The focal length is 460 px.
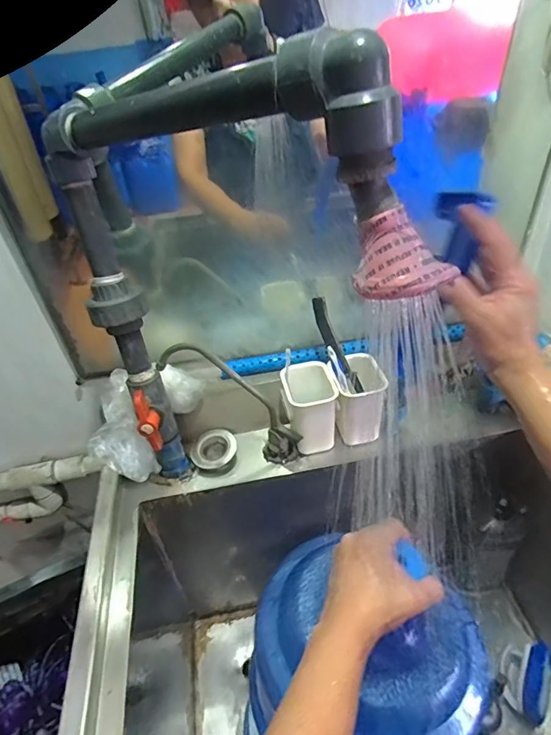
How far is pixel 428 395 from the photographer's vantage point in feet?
2.39

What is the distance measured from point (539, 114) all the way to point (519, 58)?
9.3 cm

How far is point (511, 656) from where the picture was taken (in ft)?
2.69

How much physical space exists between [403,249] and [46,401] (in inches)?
26.97

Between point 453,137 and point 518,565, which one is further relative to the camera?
point 453,137

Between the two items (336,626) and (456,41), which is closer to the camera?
(336,626)

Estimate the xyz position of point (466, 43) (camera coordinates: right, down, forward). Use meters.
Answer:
(0.528, -0.895, 1.263)

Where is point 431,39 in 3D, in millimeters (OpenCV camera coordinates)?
(450, -948, 1320)

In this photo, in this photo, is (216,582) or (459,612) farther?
(216,582)

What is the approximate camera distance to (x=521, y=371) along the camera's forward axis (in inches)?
15.23

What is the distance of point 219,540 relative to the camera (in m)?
1.00

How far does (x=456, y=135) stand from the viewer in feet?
4.83

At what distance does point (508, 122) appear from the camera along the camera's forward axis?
751mm

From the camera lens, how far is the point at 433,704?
1.437ft

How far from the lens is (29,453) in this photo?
0.85 m

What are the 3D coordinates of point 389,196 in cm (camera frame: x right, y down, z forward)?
(7.3, -10.9, 29.2)

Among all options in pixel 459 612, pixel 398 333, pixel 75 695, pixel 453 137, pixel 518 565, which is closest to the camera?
pixel 75 695

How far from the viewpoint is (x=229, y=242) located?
1.44 m

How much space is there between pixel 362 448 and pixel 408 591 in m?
0.34

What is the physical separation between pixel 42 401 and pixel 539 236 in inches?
33.16

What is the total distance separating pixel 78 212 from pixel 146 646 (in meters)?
0.82

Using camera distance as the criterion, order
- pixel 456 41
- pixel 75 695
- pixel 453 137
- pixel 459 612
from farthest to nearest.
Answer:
pixel 453 137 > pixel 456 41 > pixel 459 612 > pixel 75 695

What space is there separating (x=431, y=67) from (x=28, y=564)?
174.7cm
